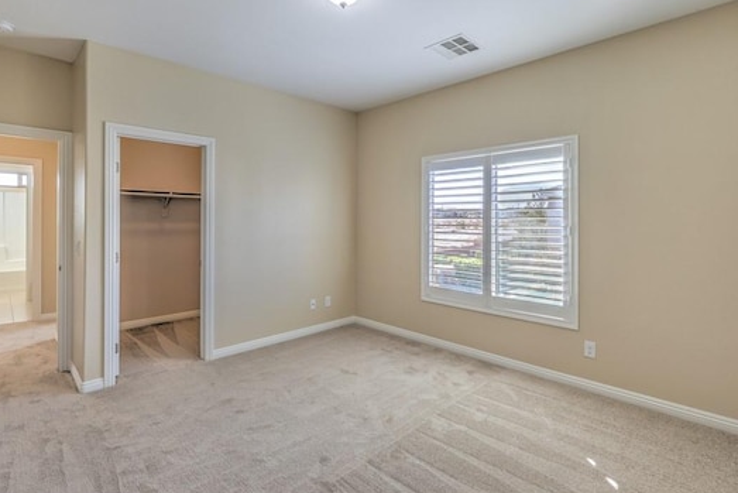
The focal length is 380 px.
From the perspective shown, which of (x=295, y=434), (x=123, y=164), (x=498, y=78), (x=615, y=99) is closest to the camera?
(x=295, y=434)

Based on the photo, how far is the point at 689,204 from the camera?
276 centimetres

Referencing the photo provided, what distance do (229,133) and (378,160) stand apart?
74.0 inches

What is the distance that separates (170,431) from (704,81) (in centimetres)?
429

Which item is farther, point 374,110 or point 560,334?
point 374,110

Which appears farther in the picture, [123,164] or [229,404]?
[123,164]

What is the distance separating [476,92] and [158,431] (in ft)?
12.9

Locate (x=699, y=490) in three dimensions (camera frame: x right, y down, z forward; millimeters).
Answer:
(1699, 1256, 2098)

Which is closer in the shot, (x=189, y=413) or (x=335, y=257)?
(x=189, y=413)

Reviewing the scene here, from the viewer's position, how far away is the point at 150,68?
3.28 m

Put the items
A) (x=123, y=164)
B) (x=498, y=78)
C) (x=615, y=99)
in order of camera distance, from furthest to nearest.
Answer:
(x=123, y=164)
(x=498, y=78)
(x=615, y=99)

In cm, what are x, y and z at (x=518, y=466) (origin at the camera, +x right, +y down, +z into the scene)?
(84, 124, 225)

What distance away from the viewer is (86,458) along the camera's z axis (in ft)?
7.18

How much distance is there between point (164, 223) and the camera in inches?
203

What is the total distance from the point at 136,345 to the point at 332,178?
2.98 m

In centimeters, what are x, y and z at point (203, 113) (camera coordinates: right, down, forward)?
(-163, -131, 365)

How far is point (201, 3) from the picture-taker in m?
2.46

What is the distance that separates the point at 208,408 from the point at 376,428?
1247mm

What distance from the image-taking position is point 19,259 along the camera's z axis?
814 centimetres

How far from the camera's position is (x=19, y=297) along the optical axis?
6785 millimetres

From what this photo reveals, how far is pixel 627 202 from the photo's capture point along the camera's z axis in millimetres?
3022

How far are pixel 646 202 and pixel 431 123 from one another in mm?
2203

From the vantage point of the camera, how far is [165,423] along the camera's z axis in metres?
2.60
